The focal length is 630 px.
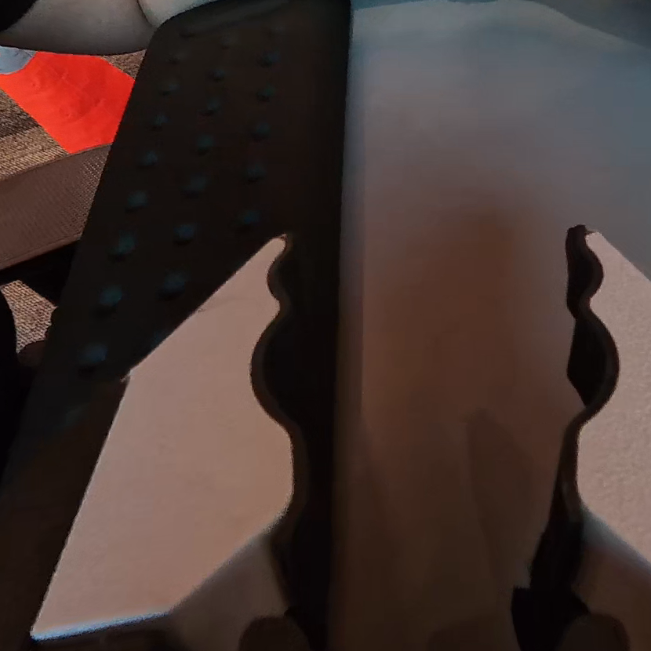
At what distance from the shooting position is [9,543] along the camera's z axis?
3.08 inches

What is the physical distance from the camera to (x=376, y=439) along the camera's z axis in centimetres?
18.0

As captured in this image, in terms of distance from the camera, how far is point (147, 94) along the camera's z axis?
28.1 cm

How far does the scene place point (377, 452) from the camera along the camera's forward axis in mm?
177

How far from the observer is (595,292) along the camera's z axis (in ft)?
0.336

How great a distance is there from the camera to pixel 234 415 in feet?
0.295

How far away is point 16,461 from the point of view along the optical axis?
0.208 m

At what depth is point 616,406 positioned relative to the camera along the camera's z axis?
8.0 cm
